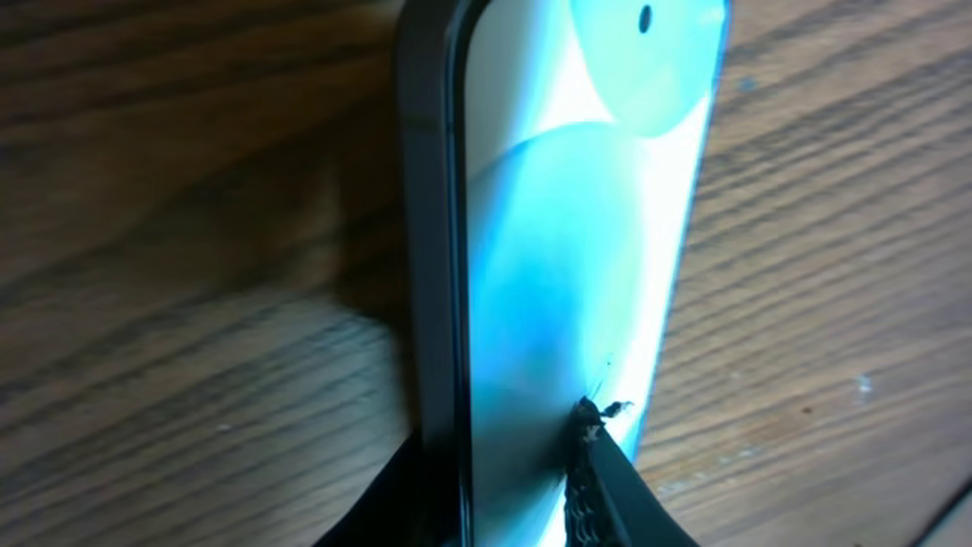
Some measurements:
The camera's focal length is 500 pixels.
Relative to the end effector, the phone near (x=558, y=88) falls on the right.
